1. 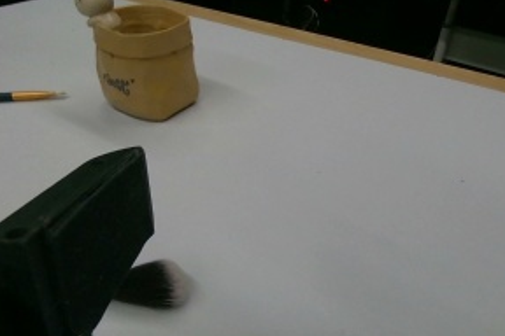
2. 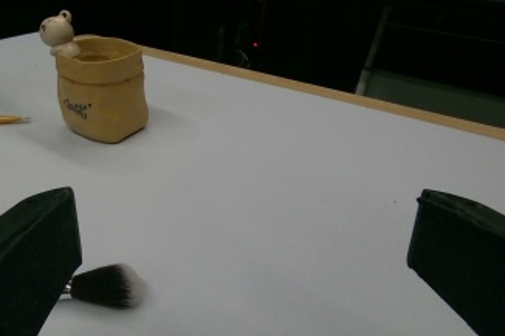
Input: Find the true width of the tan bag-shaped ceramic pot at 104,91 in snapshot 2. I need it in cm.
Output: About 7.6 centimetres across.
